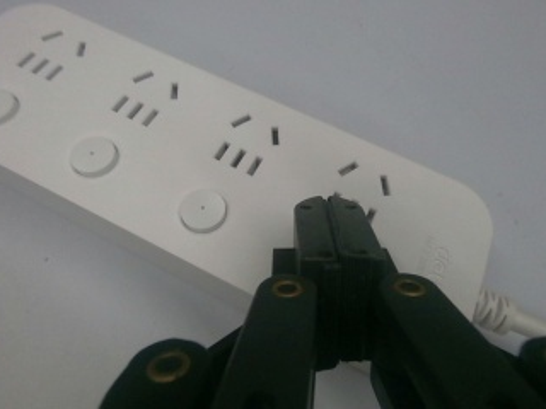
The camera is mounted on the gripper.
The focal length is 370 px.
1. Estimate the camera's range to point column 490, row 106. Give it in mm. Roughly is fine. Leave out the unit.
180
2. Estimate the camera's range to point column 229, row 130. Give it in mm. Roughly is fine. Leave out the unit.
130
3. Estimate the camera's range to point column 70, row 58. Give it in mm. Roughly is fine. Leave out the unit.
141
